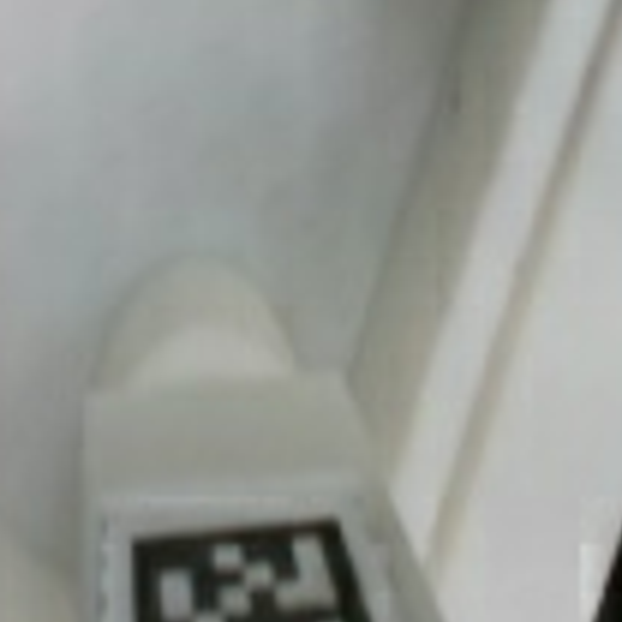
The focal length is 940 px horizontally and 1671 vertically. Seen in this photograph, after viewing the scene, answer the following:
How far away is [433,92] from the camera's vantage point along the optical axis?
148mm

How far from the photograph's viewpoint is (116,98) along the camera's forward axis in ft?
0.453

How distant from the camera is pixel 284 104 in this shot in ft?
0.470

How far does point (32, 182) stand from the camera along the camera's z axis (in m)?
0.137

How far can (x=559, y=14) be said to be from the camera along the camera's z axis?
0.122 m

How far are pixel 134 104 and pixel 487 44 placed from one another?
0.051 meters

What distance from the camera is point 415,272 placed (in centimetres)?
13.8

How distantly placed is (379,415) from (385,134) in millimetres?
26

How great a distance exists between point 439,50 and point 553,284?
3.1cm

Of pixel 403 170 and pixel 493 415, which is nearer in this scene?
pixel 493 415

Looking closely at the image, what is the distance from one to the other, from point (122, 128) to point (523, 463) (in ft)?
0.206

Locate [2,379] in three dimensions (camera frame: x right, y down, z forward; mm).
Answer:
(-47, 6, 140)

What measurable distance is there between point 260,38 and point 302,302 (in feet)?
0.079

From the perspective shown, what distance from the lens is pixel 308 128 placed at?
0.474 feet

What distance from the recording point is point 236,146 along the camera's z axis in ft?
0.468

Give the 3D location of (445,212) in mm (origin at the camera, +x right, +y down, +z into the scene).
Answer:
(19, -8, 134)

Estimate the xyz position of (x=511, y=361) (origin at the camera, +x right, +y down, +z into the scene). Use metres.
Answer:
(0.026, 0.004, 0.127)

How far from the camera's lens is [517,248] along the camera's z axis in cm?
12.5

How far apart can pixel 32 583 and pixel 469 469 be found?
6.3 centimetres
